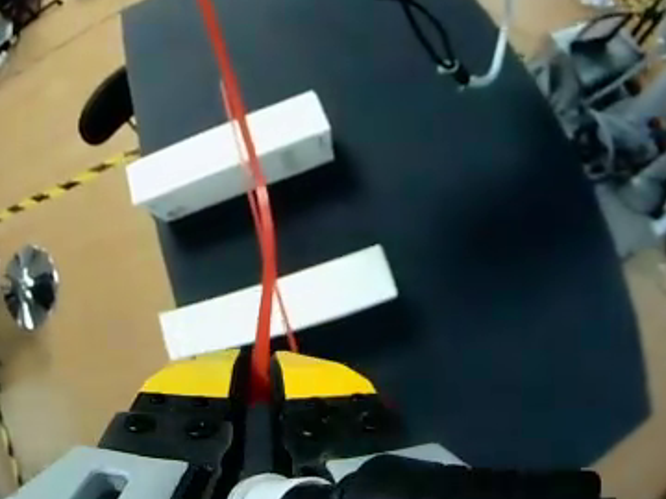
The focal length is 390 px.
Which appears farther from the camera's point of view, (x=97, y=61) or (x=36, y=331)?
(x=97, y=61)

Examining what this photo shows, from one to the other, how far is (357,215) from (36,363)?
5.355 ft

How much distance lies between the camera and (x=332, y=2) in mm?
622

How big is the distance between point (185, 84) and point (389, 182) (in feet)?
1.290

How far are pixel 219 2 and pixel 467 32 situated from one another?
1.591 ft

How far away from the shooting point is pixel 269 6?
2.059 feet

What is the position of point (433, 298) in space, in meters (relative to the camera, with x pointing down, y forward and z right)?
(0.072, 0.544, 0.144)

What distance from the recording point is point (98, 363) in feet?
4.317

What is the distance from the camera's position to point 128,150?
1.432 m

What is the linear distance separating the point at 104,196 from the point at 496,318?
1.495m

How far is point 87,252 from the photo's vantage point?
1377mm

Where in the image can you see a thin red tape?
(265, 228)

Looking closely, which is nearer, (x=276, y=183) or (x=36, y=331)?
(x=276, y=183)

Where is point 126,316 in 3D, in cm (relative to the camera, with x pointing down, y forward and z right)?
(28.3, 133.6, -76.7)

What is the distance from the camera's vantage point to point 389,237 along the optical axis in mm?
559

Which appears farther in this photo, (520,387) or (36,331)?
(36,331)

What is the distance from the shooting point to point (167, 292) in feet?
4.400

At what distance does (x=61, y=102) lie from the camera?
1.499 metres
